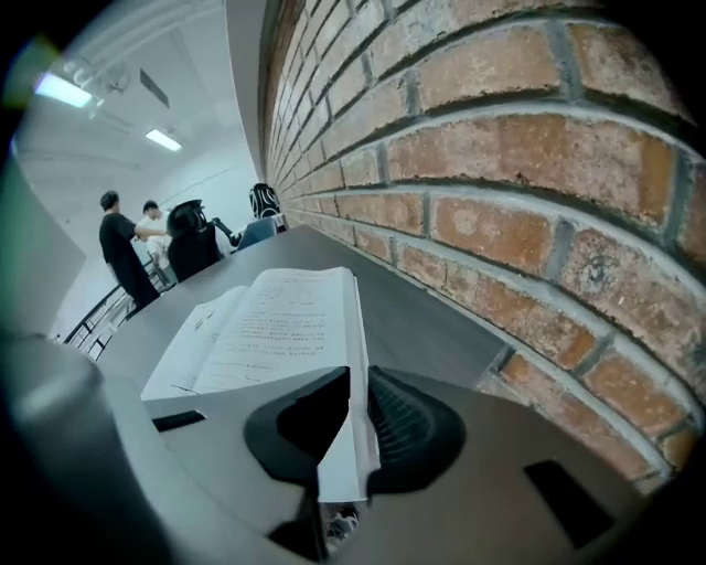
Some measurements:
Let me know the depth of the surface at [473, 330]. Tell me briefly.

Somewhere near 14.0 cm.

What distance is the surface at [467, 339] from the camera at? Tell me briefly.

13.6 cm, roughly.

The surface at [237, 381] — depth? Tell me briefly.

About 12.6 cm.

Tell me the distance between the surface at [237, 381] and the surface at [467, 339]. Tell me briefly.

It's about 22.0 cm.

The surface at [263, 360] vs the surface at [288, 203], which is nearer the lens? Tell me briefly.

It's the surface at [263, 360].

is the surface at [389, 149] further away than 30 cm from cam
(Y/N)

N

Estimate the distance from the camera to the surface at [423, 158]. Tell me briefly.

The surface at [423, 158] sits about 12.8 cm away.

